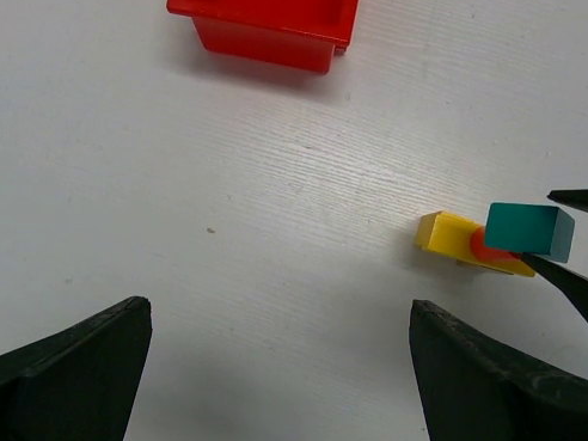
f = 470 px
Input: Hey, how would you shift the yellow block located at (445, 233) so it ends up where the red plastic bin located at (310, 30) is? Use the camera's left/right, up/down and forward/back.
Output: left 9.0 centimeters, up 12.8 centimeters and back 1.5 centimeters
Input: From the teal block located at (533, 228), is the red plastic bin located at (310, 30) down or up in the frame?
Output: up
Input: Imagine someone sliding the red plastic bin located at (310, 30) over to the teal block located at (533, 228). Right or left, in the image?
Output: right
Input: Is the teal block located at (533, 228) too wide to fit between the fingers when they open to 6 centimeters? Answer yes or no.
Output: no
